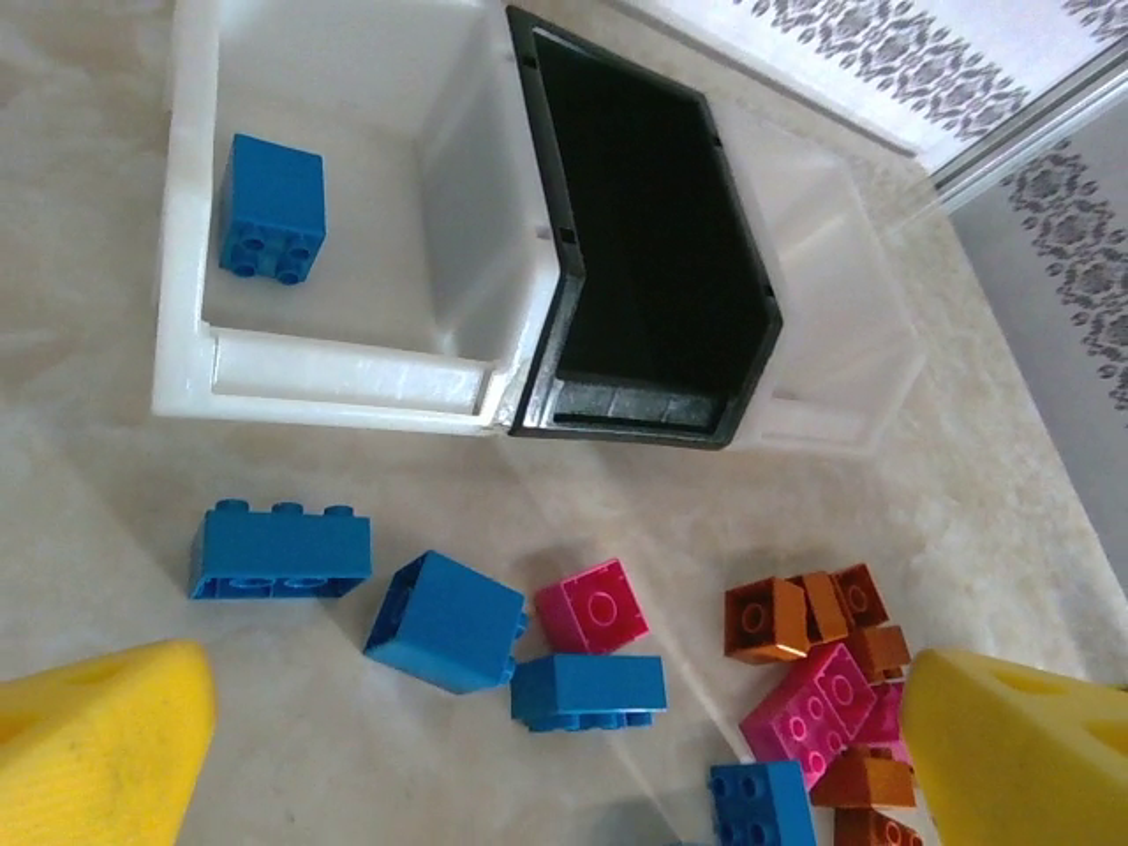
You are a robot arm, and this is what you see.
When the orange brick at <765, 612> is moved to the blue brick at <272, 198>, does it go right or left in the photo?

Left.

If the robot picked up the orange brick at <765, 612>, which horizontal direction would it need to carry it to reach the blue lego at <279, 554>?

Left.

On screen, relative to the pink brick at <589, 612>, is the blue brick at <272, 198> up or down?

Up.

The location of the blue lego at <279, 554>: how do I move the pink brick at <589, 612> there, using the camera's left/right, up/down and forward/back? Give it in centimeters. Round it.

9cm left / 3cm up / 6cm back.

The blue lego at <279, 554> doesn't move, so does the orange brick at <765, 612> have to travel farther from the camera or closer to the camera to get to it?

Closer.

To get the orange brick at <765, 612> to the blue brick at <272, 198>, which way does it have to go in the frame: down or up?

Up.

Is the gripper opening of 2cm wide enough to fit around the orange brick at <765, 612>? Return a boolean.

False

Is the blue lego at <279, 554> too wide for fingers limited to a 2cm opening? Return a boolean.

True

